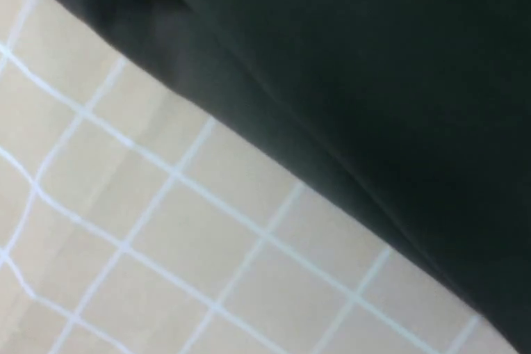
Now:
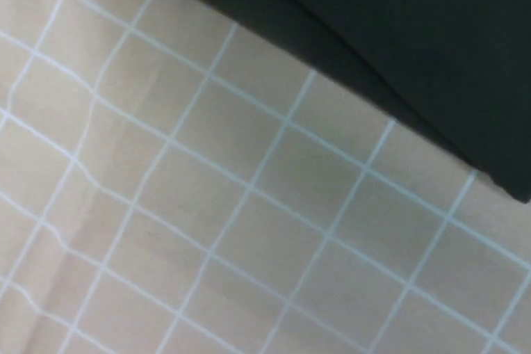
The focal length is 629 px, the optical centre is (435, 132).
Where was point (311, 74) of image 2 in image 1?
[298, 185]
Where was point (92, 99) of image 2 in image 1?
[32, 189]
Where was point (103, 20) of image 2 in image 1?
[50, 98]
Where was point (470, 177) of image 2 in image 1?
[473, 318]
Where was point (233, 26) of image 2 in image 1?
[209, 121]
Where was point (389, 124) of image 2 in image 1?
[385, 250]
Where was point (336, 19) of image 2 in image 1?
[333, 129]
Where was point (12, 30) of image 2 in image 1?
out of view
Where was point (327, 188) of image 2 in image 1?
[306, 317]
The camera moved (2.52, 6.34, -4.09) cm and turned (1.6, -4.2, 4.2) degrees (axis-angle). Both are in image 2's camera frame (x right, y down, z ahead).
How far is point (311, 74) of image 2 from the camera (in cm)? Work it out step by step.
Same point in image 1: (298, 185)
Lens distortion: small
Corrected for the turn = (298, 185) rotated by (-1.6, 4.2, -4.2) degrees = (350, 210)
Disparity in y = 210 − 74 = 136 px
Pixels from centre = 210 − 132 = 78 px
Depth = (focal length × move down − pixels from centre × move ahead) ÷ disparity = (629 × 6.34 − 78 × (-4.09)) ÷ 136 = (3987.86 − (-319.02)) ÷ 136 = 4306.88 ÷ 136 = 31.7 cm
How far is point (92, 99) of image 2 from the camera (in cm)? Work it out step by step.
Same point in image 1: (32, 189)
Lens distortion: small
Corrected for the turn = (32, 189) rotated by (-1.6, 4.2, -4.2) degrees = (99, 231)
Disparity in y = 231 − 99 = 132 px
Pixels from centre = 231 − 132 = 99 px
Depth = (focal length × move down − pixels from centre × move ahead) ÷ disparity = (629 × 6.34 − 99 × (-4.09)) ÷ 132 = (3987.86 − (-404.91)) ÷ 132 = 4392.77 ÷ 132 = 33.3 cm
